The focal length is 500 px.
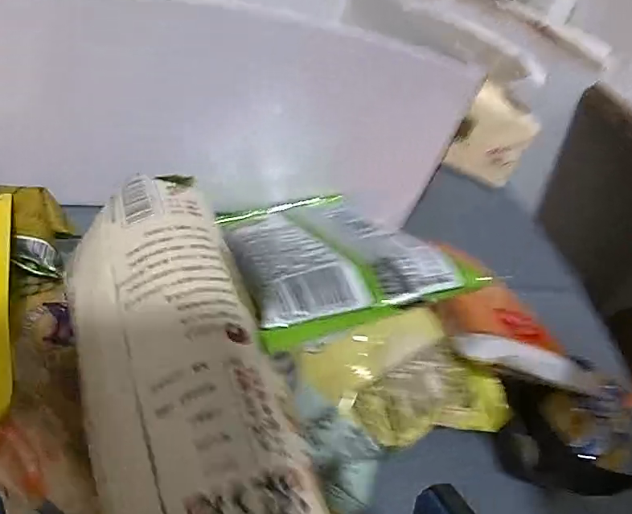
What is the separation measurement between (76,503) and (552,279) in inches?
14.48

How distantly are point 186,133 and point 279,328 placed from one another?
0.435 ft

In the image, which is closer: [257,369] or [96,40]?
[257,369]

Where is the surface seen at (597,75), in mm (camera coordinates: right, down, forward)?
(423, -281, 612)

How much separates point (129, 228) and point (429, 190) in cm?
27.4

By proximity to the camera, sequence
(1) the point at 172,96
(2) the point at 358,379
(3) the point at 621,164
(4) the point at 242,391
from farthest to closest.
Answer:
(3) the point at 621,164 → (1) the point at 172,96 → (2) the point at 358,379 → (4) the point at 242,391

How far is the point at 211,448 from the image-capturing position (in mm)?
106

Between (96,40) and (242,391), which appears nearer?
(242,391)

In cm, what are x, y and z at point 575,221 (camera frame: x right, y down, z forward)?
(50.3, -8.7, 86.3)

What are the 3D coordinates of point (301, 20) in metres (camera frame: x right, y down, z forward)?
(-0.002, -0.104, 0.200)

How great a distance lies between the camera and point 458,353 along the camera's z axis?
0.18 meters

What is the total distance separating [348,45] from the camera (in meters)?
0.21

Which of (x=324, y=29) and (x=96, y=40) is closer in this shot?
(x=96, y=40)

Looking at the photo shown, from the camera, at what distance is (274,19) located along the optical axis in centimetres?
19.6

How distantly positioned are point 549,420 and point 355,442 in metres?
0.10

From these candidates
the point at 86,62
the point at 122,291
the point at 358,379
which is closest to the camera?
the point at 122,291

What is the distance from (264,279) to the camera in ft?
0.49

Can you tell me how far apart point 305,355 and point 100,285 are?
0.231 feet

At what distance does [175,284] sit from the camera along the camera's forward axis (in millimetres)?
139

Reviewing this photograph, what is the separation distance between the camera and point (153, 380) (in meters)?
0.12

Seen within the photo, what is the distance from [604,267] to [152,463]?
1.21 metres

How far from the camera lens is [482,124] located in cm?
38.7

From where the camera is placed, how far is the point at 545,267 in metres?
0.38
